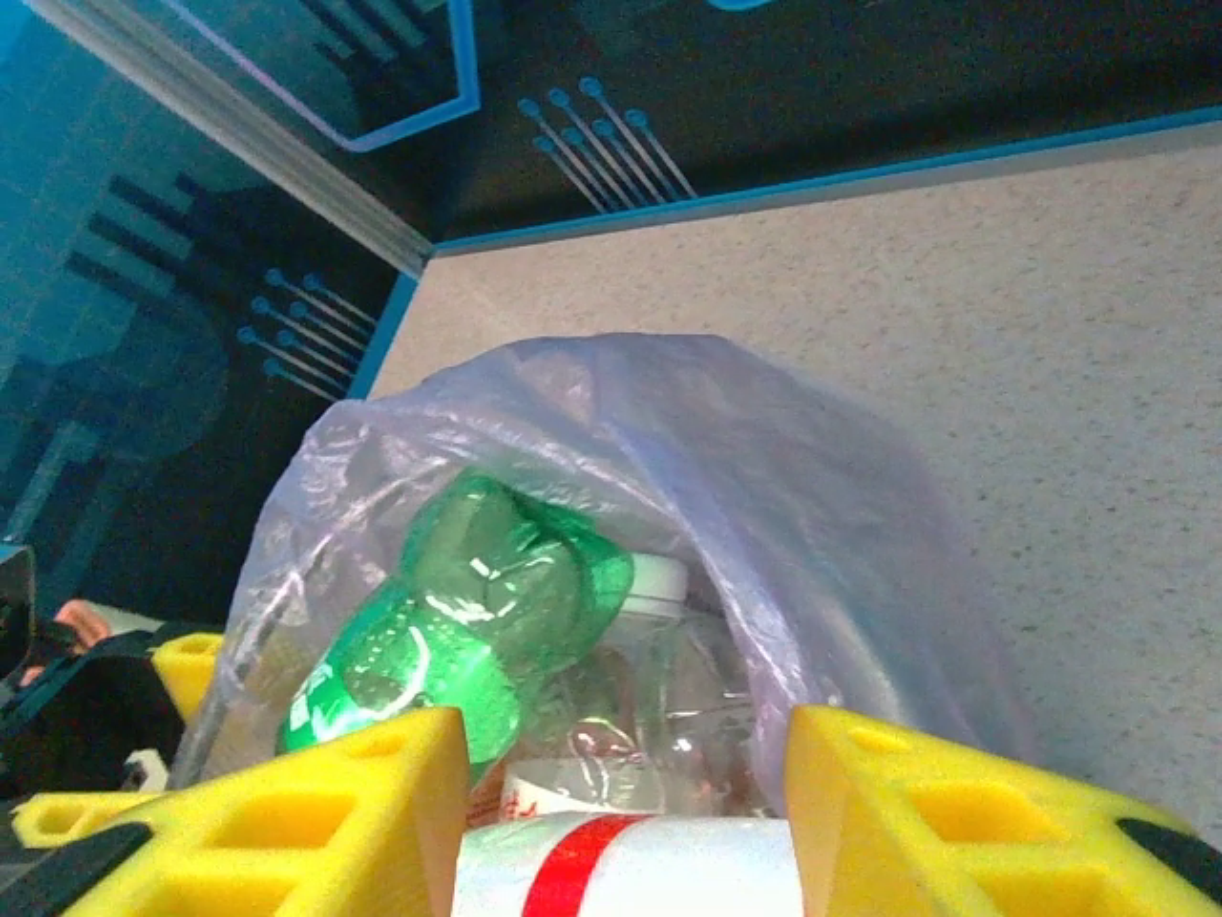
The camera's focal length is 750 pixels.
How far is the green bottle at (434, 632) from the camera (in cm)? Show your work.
Real span ≈ 5.4 cm
Edge pixels: (374, 591), (534, 699)
Span in the image = √((534 − 374)² + (699 − 591)²) = 193 px
Distance from the camera = focal length × real span / span in the image = 750 × 5.4 / 193 = 21.0 cm
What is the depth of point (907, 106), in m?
0.498
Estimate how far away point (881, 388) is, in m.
0.469
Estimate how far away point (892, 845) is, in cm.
6.0
